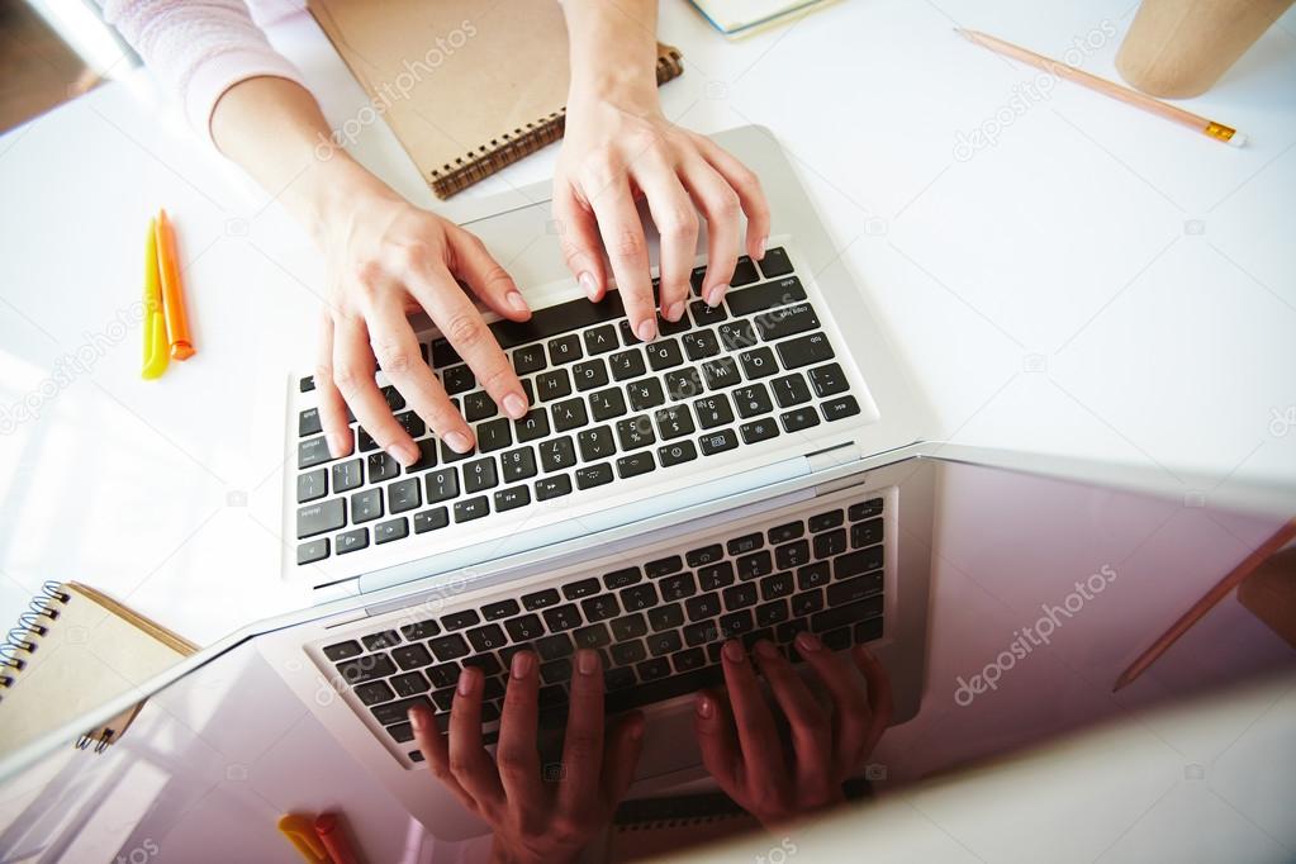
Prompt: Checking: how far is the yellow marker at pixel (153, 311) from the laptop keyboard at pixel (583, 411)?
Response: 27.7 cm

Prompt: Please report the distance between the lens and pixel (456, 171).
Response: 50.3 cm

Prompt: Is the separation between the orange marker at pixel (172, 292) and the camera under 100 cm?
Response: Yes

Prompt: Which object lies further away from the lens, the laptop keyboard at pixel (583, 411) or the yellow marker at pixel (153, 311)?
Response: The yellow marker

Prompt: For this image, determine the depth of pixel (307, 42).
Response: 58.4 cm

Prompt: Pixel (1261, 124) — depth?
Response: 48.6 cm

